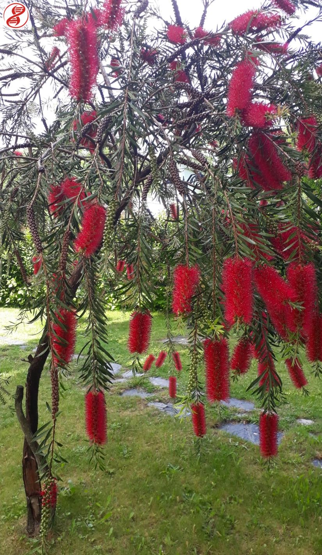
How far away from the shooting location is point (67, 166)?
1.32 metres

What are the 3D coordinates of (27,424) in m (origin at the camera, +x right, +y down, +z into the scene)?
(-0.70, 0.77, 2.02)

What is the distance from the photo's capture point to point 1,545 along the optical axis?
2.12 m

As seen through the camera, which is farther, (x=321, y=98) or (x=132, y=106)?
(x=321, y=98)

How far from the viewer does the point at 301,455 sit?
2.97 meters

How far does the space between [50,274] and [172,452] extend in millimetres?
2441

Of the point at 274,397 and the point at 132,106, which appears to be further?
the point at 274,397

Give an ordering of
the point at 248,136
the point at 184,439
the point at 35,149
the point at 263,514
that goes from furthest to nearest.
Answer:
the point at 184,439 > the point at 263,514 > the point at 35,149 > the point at 248,136

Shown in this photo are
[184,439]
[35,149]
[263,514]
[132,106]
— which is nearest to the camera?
[132,106]

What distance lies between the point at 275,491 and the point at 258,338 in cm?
188

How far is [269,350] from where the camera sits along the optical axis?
1.12m

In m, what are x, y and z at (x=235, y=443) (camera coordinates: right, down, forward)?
(0.61, 1.35, 3.12)

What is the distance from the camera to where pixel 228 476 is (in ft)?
8.88

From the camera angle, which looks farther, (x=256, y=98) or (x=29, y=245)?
(x=29, y=245)

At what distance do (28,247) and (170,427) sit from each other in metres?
1.98

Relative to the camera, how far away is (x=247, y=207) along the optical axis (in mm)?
982

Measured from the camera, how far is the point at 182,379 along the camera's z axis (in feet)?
15.2

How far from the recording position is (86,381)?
1221mm

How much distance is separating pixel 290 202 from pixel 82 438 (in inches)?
116

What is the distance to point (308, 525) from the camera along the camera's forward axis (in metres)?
2.24

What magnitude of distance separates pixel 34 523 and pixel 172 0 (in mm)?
2671

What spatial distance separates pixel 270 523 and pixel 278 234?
2036mm

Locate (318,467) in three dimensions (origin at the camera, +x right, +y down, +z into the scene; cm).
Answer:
(115, 139, 280)
